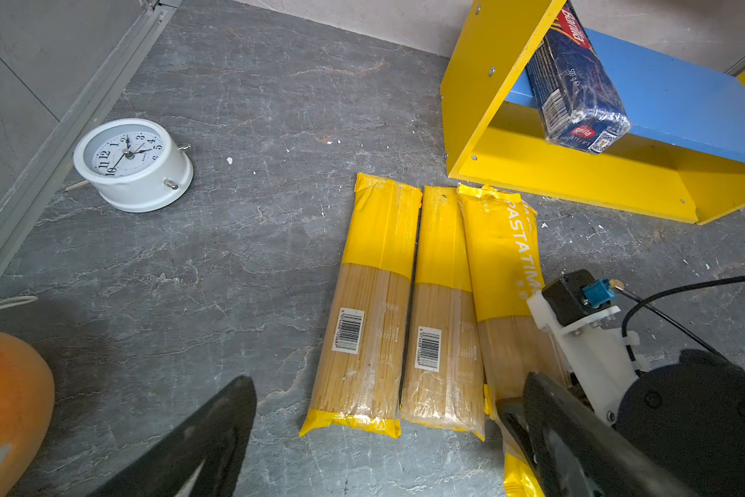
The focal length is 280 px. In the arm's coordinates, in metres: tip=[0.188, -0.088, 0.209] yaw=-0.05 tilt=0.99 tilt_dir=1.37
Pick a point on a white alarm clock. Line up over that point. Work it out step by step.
White alarm clock: at (130, 159)
Going straight down, the gripper lands at: (343, 400)
Error right in the picture ≈ -0.231 m
Error up in the picture ≈ 0.202 m
Picture right, in the arm's axes = (cos(yaw), sin(yaw)) = (cos(-0.05), sin(-0.05)) = (0.999, -0.050)
Picture up, in the arm's axes = (-sin(yaw), cos(yaw)) = (0.050, 0.999)
Move = error right × picture right + error up × picture up = -0.231 × (0.999, -0.050) + 0.202 × (0.050, 0.999) = (-0.221, 0.213) m
Goal = tip + move = (0.188, -0.088) + (-0.221, 0.213) = (-0.033, 0.125) m
Length of the move = √((-0.221)² + 0.213²) = 0.307 m
Lined up before the move (within 0.02 m)? 0.307 ≥ 0.02, so no
